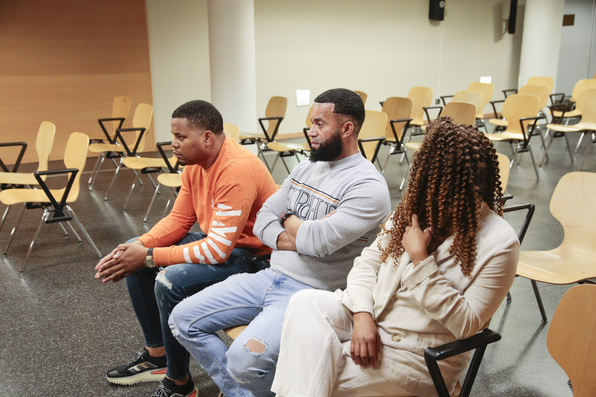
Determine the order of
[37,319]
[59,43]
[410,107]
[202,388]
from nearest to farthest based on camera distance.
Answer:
[202,388] < [37,319] < [410,107] < [59,43]

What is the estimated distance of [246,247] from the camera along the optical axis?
211 centimetres

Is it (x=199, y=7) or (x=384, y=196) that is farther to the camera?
(x=199, y=7)

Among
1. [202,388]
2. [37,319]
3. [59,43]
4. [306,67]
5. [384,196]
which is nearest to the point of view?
[384,196]

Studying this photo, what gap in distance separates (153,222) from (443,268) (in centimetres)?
342

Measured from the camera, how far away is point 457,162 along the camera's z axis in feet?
4.30

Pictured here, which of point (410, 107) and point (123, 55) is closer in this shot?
point (410, 107)

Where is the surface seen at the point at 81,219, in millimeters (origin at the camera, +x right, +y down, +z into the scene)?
(-1931, 185, 4438)

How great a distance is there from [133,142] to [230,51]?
6.28 feet

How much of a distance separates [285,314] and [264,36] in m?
7.23

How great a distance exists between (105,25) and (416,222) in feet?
23.3

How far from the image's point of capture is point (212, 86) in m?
6.12

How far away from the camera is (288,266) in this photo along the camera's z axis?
180 centimetres

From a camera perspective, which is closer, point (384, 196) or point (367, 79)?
point (384, 196)

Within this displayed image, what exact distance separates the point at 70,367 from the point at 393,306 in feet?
5.27

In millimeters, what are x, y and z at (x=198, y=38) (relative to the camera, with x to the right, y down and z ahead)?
(-1558, -2505, 7762)

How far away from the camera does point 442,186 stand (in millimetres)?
1321

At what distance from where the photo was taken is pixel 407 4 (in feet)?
31.1

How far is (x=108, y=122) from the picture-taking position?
733 cm

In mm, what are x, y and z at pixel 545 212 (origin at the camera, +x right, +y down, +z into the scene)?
(2183, 120, 4387)

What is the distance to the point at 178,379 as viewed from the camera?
1901 millimetres

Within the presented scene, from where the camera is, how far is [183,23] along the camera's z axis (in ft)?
24.9

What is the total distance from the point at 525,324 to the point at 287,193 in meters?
1.47
